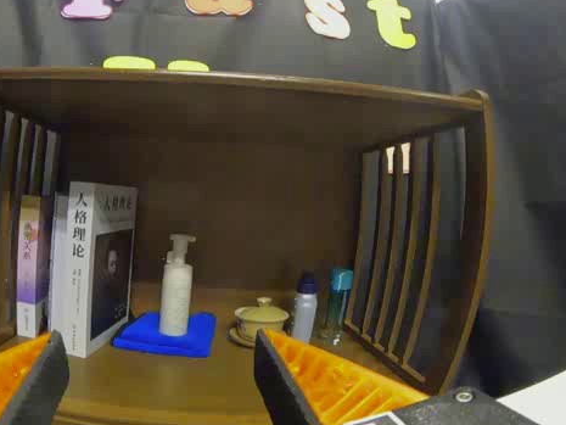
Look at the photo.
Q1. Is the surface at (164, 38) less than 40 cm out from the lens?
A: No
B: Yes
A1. A

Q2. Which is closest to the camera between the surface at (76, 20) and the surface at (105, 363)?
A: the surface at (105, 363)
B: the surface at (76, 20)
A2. A

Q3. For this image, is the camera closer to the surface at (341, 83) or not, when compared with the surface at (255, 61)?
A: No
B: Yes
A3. B

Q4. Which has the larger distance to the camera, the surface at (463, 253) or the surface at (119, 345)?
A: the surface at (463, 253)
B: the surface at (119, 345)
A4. B

